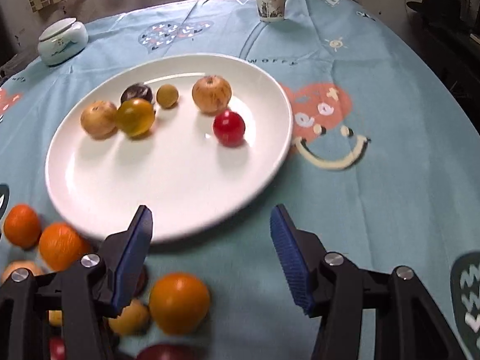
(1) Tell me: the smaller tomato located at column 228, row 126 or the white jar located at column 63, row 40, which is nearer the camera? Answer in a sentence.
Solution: Out of the smaller tomato located at column 228, row 126 and the white jar located at column 63, row 40, closest to the camera is the smaller tomato.
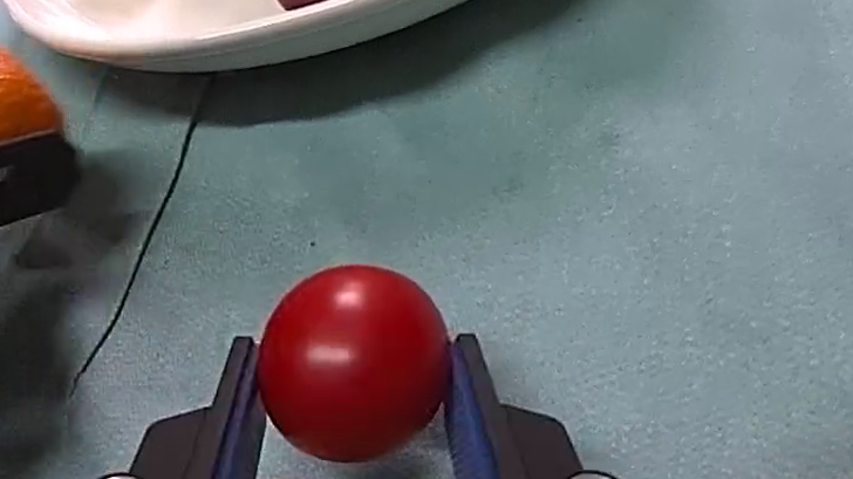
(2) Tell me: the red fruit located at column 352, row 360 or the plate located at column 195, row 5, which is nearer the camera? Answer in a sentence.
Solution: Out of the red fruit located at column 352, row 360 and the plate located at column 195, row 5, closest to the camera is the red fruit.
